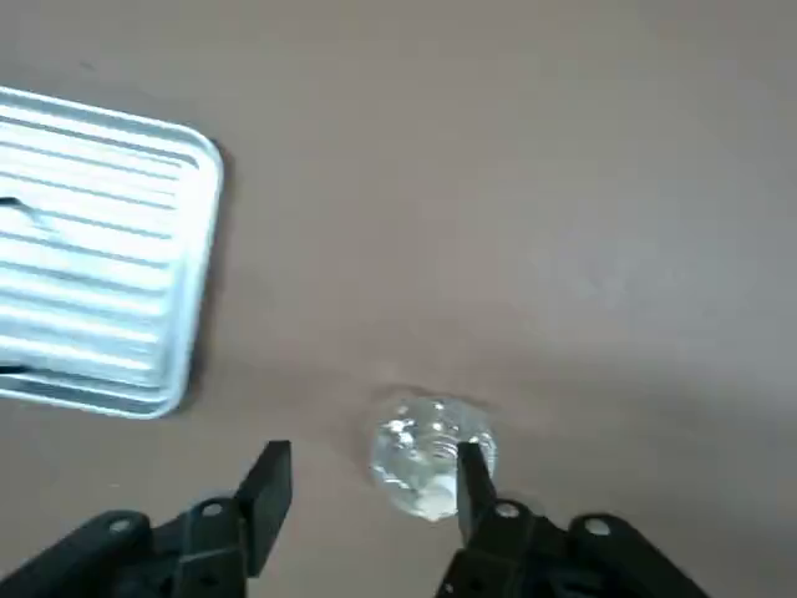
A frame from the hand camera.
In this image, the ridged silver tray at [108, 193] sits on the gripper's left.
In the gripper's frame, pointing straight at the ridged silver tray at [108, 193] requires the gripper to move up.
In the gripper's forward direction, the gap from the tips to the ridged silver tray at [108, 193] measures 179 mm.
